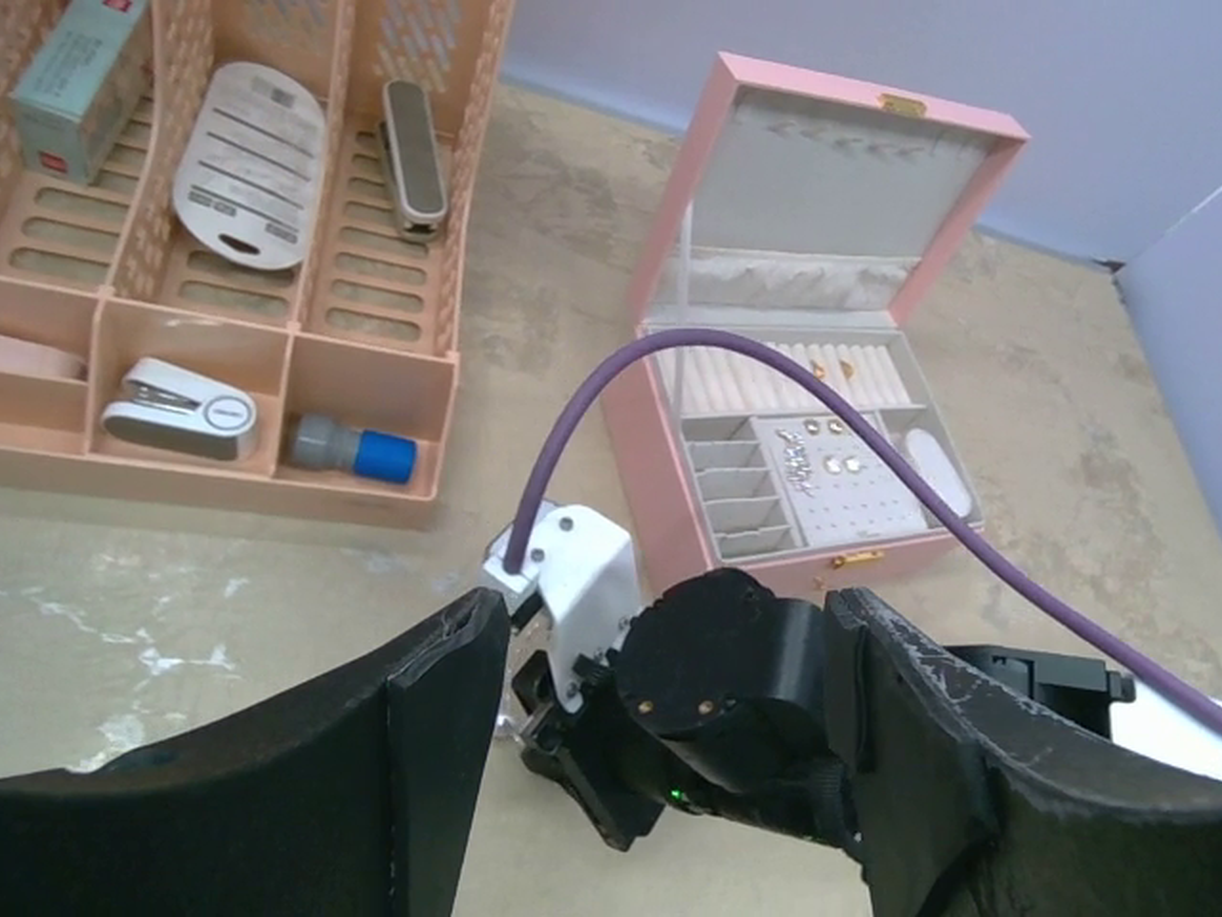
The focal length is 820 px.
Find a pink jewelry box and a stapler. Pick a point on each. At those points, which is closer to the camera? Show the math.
Pink jewelry box: pixel (839, 172), depth ≈ 51.1 cm
Stapler: pixel (180, 411), depth ≈ 40.6 cm
Comparison: 40.6 < 51.1
Closer to the camera: stapler
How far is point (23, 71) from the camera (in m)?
0.45
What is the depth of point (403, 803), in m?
0.10
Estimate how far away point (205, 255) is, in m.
0.50
